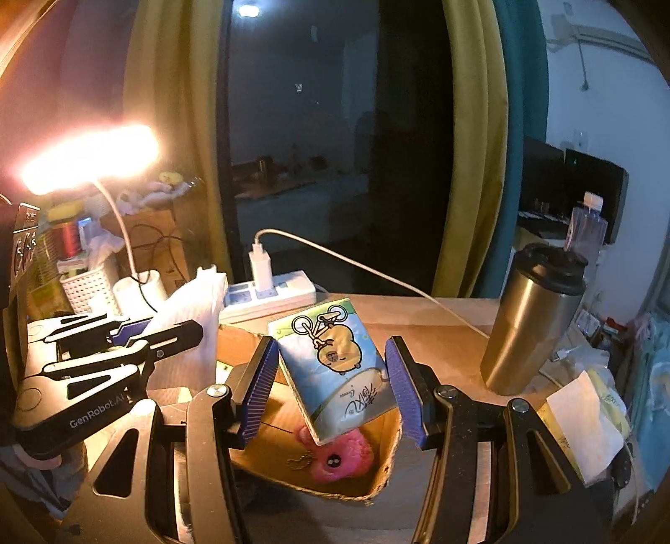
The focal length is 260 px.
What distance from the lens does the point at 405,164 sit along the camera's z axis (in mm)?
717

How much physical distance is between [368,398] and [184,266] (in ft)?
1.403

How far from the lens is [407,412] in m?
0.077

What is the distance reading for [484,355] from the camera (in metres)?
0.264

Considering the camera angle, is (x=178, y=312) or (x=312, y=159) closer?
(x=178, y=312)

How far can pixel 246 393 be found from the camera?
0.250ft

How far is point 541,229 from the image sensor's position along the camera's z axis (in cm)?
76.3

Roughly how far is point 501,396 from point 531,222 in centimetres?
93.0

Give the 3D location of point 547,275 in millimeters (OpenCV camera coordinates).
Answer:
(187, 2, 166)

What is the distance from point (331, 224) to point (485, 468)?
70.2 centimetres

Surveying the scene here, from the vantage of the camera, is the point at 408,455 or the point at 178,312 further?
the point at 408,455

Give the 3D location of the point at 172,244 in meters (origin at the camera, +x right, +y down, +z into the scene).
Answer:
(-0.273, -0.050, 0.383)

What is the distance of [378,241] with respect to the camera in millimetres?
815

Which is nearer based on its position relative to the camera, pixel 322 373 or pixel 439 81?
pixel 322 373

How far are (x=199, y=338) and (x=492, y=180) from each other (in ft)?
2.811

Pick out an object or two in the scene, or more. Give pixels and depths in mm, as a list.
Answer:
- white power strip (268, 295): 393 mm

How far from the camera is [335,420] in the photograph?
100 millimetres

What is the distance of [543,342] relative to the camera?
18.1 centimetres
